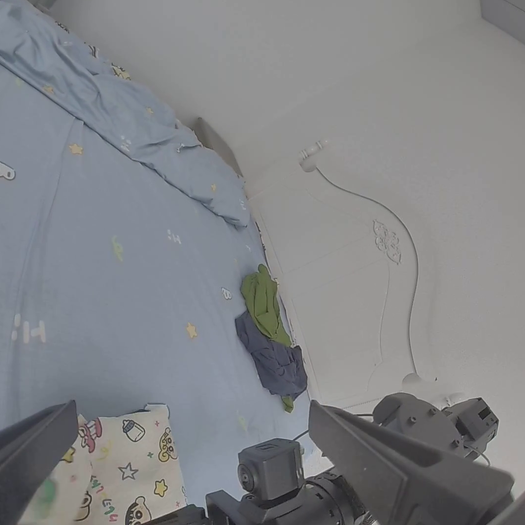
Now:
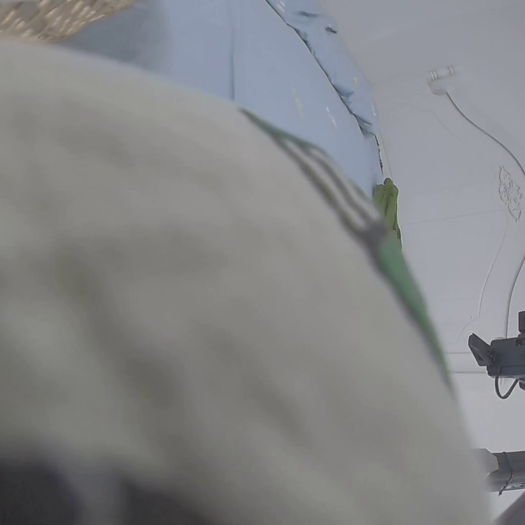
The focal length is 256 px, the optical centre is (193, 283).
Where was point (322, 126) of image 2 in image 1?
[155, 254]
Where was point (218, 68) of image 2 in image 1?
[16, 263]
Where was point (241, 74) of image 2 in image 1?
[41, 256]
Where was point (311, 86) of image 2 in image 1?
[148, 217]
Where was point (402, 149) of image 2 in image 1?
[283, 228]
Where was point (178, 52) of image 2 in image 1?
out of view
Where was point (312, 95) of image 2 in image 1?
[147, 227]
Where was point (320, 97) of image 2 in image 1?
[162, 222]
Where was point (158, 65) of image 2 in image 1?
out of view
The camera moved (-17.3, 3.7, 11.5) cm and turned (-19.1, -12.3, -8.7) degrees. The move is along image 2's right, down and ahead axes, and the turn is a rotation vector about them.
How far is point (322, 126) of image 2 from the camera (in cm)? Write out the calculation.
Match in image 1: (155, 254)
Lens distortion: too large to triangulate
Depth by eye: about 37.8 cm
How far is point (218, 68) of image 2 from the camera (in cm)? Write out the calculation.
Match in image 1: (16, 263)
Lens distortion: too large to triangulate
Depth by eye: about 18.5 cm
